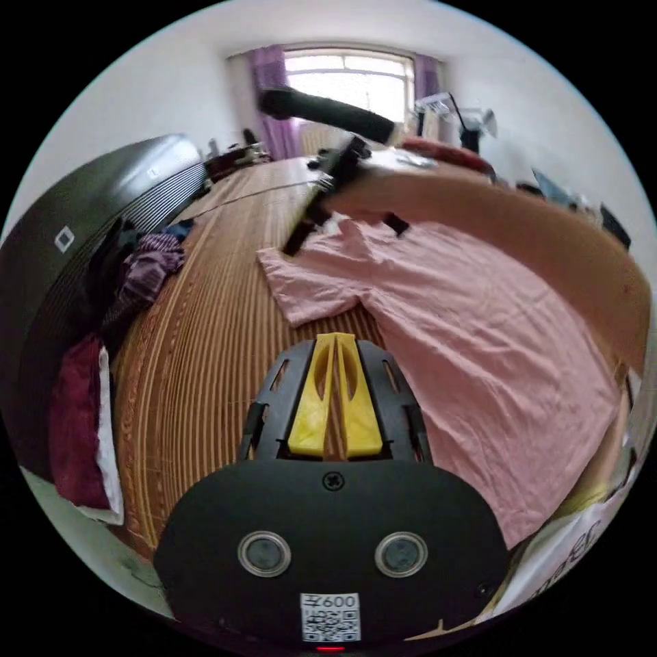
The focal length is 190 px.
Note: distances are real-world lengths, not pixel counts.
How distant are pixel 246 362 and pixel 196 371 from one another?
126mm

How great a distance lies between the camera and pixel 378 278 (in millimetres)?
438

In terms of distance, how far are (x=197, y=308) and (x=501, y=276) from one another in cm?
90.0

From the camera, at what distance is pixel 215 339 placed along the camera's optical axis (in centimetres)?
39.6

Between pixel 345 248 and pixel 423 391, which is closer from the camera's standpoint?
pixel 423 391

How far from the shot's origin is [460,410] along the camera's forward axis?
276 millimetres

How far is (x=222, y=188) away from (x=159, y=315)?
1596mm

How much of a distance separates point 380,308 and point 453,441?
28.1 cm

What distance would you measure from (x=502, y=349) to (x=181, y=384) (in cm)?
70.9

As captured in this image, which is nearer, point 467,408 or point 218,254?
point 467,408

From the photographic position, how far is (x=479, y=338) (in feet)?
1.114

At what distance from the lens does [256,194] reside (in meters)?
0.917

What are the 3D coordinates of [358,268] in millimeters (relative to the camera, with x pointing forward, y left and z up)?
(457, -65, 166)

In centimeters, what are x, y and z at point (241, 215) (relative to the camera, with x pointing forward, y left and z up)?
(75.2, 43.2, 56.7)

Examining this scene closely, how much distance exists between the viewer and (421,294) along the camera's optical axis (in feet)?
1.340

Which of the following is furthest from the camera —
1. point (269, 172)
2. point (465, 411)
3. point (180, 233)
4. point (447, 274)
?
point (269, 172)

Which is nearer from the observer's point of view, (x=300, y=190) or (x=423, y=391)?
(x=423, y=391)

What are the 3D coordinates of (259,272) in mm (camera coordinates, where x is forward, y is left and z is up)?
(500, 205, 178)

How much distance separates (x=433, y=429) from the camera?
0.270 metres

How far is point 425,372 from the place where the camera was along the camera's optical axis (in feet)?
1.049

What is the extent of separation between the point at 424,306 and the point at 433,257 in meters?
0.201

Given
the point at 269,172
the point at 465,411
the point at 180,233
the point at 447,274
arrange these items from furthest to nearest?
the point at 269,172, the point at 180,233, the point at 447,274, the point at 465,411

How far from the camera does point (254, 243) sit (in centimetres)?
59.1
